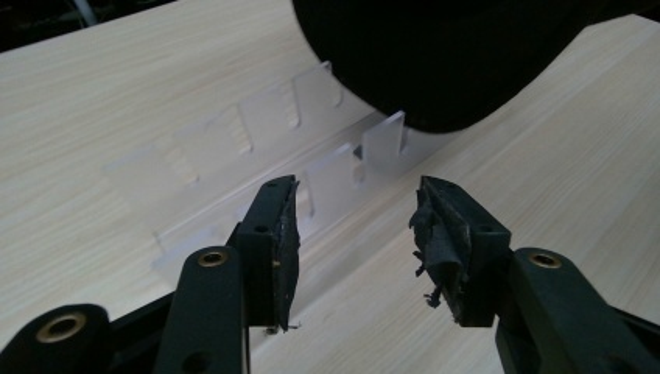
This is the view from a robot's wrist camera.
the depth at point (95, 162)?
10 inches
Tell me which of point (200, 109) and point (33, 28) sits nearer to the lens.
Point (200, 109)
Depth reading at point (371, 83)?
8 inches
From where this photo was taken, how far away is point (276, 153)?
10 inches
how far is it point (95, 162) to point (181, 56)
6 inches
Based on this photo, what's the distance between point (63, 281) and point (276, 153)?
6 inches
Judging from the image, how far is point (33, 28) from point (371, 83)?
77 inches
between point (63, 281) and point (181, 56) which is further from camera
Point (181, 56)
